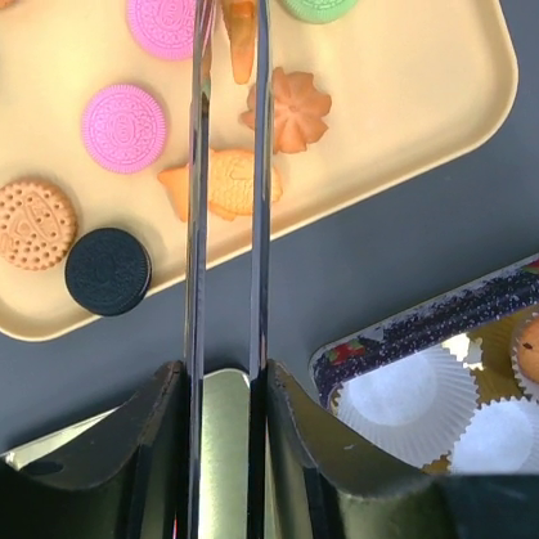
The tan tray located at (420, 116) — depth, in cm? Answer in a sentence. It's about 25.9 centimeters away.
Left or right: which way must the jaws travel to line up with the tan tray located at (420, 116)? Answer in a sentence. For the tan tray located at (420, 116), it's right.
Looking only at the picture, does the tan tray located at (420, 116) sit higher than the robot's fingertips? Yes.
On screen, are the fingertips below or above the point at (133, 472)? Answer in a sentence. In the photo, the fingertips are above the point at (133, 472).
